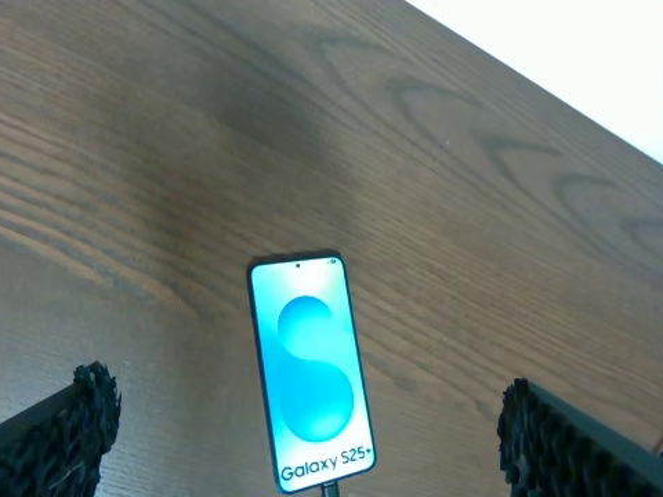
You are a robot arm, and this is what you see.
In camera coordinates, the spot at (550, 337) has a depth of 42.7 cm.
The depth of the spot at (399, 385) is 35.4 cm.
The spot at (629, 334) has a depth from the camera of 47.2 cm.
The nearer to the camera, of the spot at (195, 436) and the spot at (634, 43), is the spot at (195, 436).
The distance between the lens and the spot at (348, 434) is 31.9 cm.
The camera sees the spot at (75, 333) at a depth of 27.0 cm.
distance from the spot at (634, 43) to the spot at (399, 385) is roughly 37.9 cm
